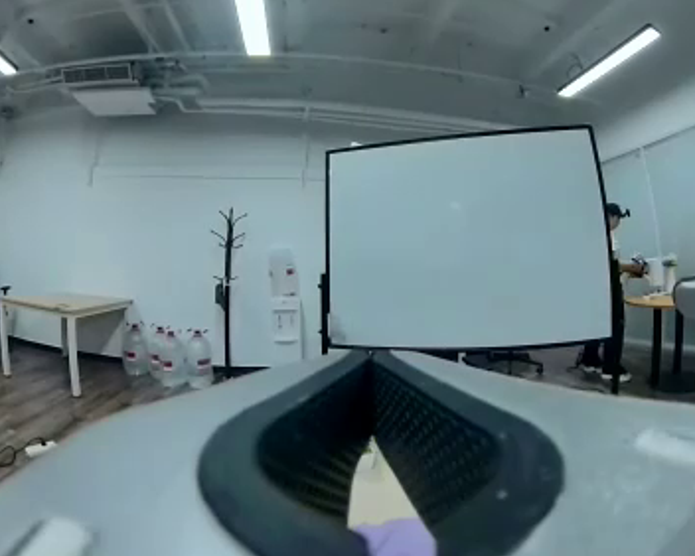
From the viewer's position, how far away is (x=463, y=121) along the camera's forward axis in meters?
2.81

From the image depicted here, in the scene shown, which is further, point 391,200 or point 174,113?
point 174,113

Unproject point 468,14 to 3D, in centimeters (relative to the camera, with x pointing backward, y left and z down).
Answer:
(-214.9, -125.8, -266.0)

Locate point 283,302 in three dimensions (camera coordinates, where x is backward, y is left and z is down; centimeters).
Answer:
(-299.5, 63.4, 25.4)

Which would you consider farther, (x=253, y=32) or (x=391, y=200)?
(x=253, y=32)

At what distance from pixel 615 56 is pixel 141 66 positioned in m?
4.50

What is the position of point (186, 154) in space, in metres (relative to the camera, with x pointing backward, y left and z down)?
(-2.965, 1.854, -1.316)

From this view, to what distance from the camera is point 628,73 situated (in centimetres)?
215.7

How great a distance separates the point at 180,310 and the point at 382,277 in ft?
8.36

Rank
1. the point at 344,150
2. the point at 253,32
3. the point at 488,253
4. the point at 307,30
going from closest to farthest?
the point at 488,253 < the point at 344,150 < the point at 253,32 < the point at 307,30

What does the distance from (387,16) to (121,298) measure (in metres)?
4.11

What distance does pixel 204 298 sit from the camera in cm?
297.1

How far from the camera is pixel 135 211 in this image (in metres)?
2.89

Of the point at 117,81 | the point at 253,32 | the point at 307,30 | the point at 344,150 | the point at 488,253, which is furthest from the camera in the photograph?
the point at 307,30

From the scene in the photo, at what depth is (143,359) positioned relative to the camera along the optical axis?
9.176 feet

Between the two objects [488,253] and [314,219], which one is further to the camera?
[314,219]

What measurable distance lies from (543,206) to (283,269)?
2.48 metres

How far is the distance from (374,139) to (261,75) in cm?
154.0

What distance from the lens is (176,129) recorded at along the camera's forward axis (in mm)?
2945

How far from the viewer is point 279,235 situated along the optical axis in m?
3.07

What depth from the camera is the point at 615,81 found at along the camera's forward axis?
2383 mm

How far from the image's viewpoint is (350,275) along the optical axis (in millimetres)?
1284

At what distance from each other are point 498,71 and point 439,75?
2.943 ft
